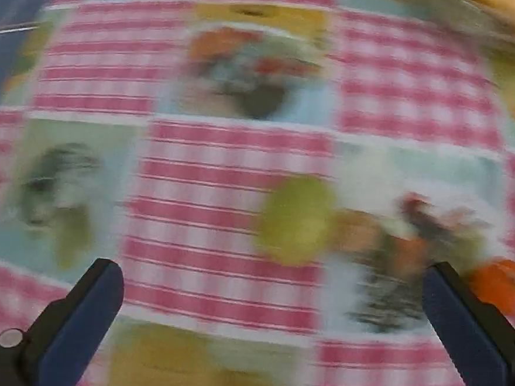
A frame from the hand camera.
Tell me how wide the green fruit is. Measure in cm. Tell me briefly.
Something like 3.8 centimeters.

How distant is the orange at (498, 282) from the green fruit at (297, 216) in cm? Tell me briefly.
I get 12.1 centimeters.

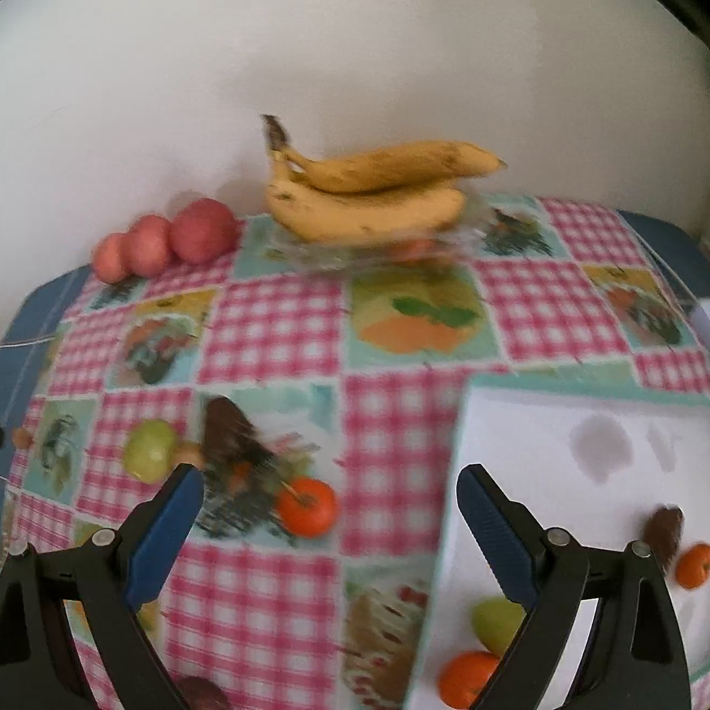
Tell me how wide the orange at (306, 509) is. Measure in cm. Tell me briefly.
Something like 3.6 centimeters.

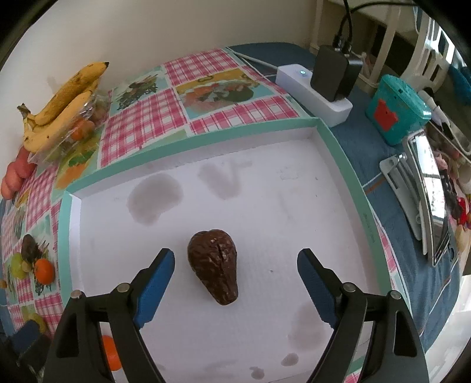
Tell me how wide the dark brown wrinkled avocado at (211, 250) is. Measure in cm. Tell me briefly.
Something like 3.1 centimeters.

